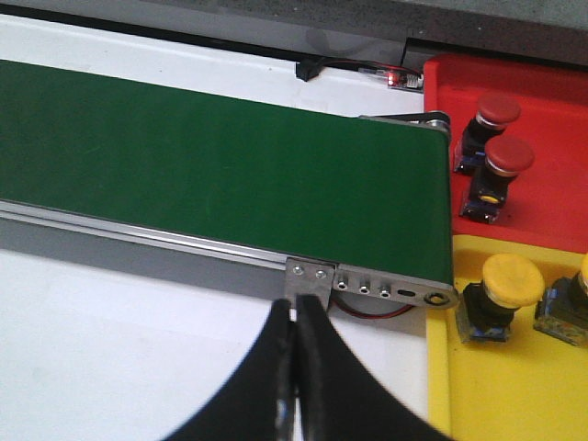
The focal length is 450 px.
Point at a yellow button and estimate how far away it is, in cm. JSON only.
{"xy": [513, 280], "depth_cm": 28.6}
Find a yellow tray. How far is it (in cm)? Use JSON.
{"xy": [519, 390], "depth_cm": 31.8}
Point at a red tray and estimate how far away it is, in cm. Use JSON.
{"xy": [544, 213], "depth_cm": 42.2}
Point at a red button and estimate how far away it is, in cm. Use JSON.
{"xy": [497, 107], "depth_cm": 39.5}
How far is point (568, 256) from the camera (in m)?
0.356
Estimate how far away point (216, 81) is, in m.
0.527
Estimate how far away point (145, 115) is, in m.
0.380
